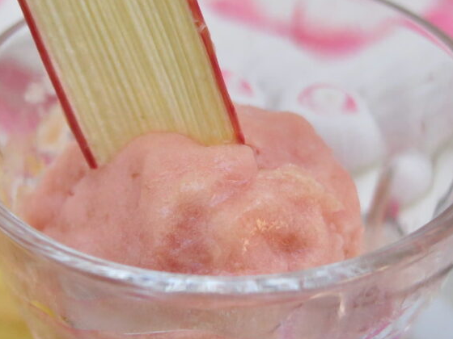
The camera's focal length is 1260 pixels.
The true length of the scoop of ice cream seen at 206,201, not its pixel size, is 4.7 cm.
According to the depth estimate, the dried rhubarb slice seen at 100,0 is 18.0 cm from the camera.
